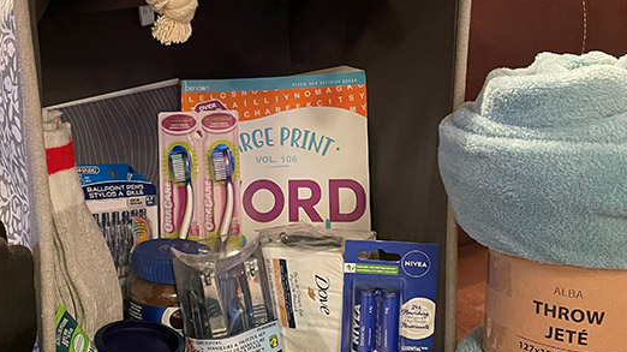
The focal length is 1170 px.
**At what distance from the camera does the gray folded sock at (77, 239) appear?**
109.8 centimeters

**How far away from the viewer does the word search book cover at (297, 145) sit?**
125.5 centimeters

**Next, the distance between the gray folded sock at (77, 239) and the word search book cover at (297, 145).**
28.1 centimeters

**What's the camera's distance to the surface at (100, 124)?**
121.1 centimeters

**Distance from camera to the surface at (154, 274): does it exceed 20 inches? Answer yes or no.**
yes

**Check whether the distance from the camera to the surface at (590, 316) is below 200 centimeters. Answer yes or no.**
yes

